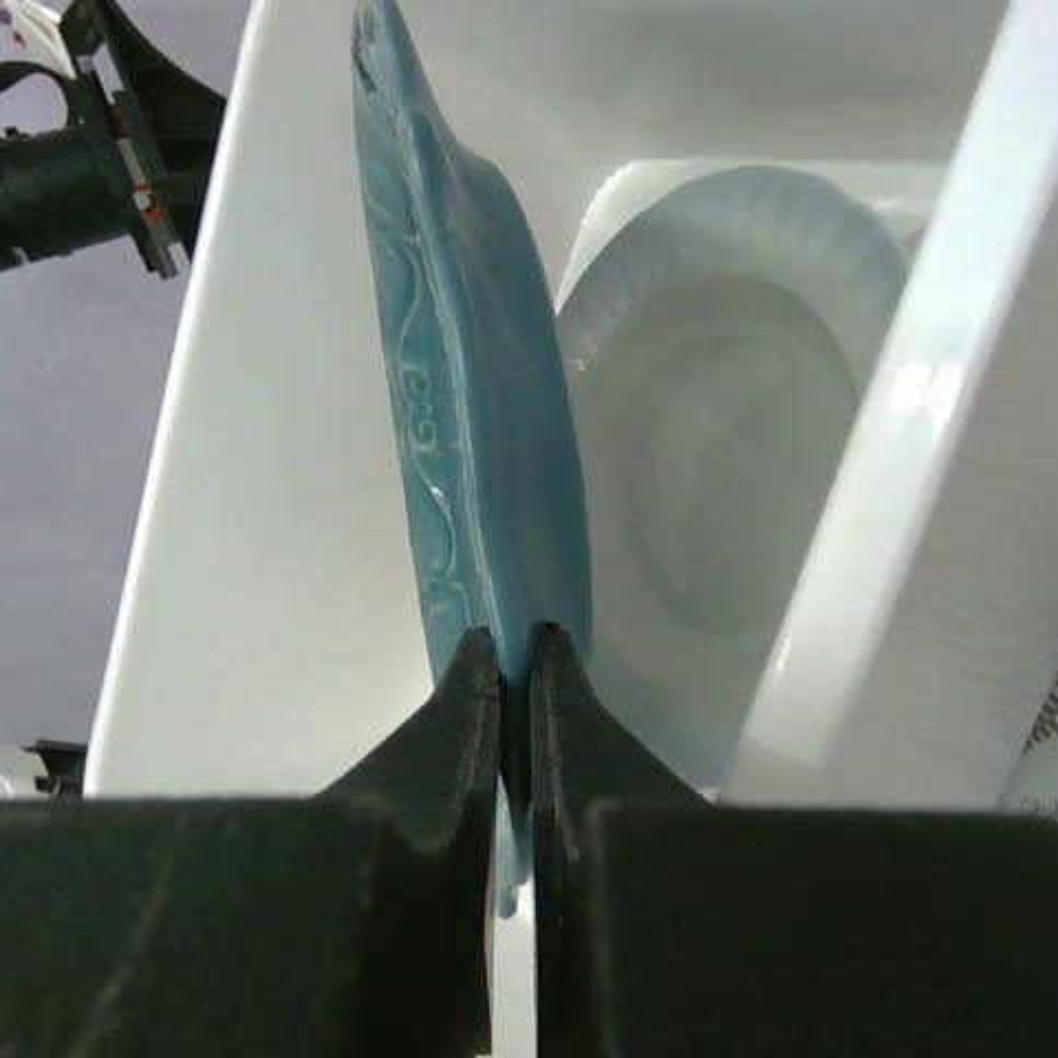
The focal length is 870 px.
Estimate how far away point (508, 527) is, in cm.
13.7
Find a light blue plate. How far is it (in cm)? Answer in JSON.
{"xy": [490, 461], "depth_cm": 13.5}
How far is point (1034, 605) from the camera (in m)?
0.172
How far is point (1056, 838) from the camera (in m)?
0.033
